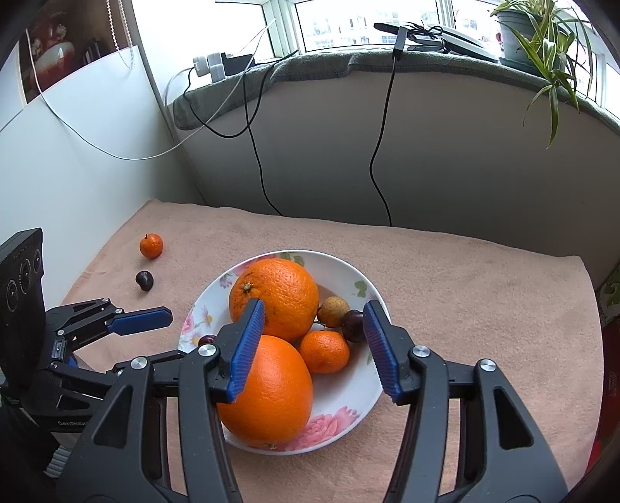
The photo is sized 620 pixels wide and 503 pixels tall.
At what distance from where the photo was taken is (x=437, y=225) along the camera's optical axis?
384 mm

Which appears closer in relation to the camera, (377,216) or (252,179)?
(377,216)

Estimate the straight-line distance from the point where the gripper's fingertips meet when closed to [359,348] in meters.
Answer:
0.063

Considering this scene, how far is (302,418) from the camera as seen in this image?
107 millimetres

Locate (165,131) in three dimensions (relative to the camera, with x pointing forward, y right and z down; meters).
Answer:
(0.467, -0.367, -0.283)

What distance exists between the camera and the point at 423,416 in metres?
0.045

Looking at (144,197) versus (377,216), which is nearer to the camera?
(377,216)

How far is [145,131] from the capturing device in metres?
0.414

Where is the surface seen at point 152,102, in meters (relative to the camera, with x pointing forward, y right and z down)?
(0.403, -0.384, -0.342)

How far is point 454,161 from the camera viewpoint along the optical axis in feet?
0.972

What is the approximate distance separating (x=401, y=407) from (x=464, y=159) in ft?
1.085

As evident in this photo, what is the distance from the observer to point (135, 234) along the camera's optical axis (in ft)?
1.256

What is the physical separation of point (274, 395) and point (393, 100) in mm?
351

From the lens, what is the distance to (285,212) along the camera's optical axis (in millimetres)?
512

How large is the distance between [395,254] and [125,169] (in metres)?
0.557

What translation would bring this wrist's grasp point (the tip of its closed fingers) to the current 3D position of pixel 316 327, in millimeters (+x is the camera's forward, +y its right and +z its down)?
(54, 2, 30)

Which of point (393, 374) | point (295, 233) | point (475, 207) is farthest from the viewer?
point (475, 207)

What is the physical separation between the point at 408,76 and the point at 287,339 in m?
0.336

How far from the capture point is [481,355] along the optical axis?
14.5cm

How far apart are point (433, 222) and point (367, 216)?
0.124 metres

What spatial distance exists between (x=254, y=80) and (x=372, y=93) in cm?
19.4

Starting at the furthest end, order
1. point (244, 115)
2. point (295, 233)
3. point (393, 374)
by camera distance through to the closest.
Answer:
point (244, 115), point (295, 233), point (393, 374)

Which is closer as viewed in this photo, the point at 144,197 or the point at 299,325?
the point at 299,325

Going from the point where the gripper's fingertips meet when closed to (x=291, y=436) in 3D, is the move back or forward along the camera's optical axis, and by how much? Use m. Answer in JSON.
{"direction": "back", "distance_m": 0.028}

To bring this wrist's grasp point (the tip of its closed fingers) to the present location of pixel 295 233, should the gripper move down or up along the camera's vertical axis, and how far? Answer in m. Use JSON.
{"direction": "up", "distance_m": 0.050}

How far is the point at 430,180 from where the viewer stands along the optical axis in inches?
13.16

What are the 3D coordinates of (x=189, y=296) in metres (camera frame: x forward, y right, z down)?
(0.251, -0.144, 0.061)
